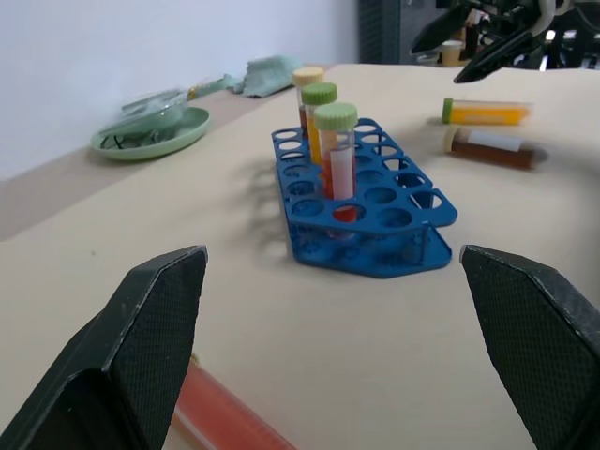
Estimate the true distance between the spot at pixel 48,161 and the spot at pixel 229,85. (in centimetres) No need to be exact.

40 centimetres

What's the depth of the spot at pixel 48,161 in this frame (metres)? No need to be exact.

0.60 metres

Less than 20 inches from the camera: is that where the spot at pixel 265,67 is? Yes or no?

No

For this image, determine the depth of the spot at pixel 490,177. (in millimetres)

402 millimetres

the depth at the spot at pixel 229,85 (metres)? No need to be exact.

0.83 metres

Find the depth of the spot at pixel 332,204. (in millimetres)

314 millimetres

